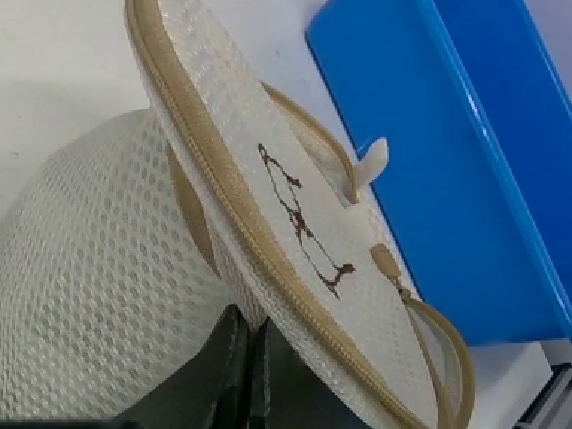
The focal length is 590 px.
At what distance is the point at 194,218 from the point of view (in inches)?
5.52

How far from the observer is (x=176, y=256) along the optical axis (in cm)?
14.8

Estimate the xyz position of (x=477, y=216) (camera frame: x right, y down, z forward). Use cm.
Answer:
(15.1, 0.2, 46.3)

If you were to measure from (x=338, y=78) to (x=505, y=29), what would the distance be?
271 millimetres

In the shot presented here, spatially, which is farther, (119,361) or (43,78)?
(43,78)

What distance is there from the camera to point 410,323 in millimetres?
205

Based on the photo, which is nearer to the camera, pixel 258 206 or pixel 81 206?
pixel 258 206

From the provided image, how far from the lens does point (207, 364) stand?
3.95 inches

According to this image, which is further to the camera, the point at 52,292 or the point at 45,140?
the point at 45,140

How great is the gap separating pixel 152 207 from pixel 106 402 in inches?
2.21

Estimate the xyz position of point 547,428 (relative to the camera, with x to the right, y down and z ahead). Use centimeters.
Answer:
(28.3, 23.1, 61.6)

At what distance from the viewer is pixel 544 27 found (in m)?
0.691

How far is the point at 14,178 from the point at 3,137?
0.022 meters

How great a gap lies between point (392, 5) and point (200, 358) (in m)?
0.429

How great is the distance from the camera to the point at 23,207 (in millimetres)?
196

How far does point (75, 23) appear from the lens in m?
0.360

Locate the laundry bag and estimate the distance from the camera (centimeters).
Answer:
(60, 306), 16.6 centimeters

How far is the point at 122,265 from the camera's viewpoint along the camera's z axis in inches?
6.15
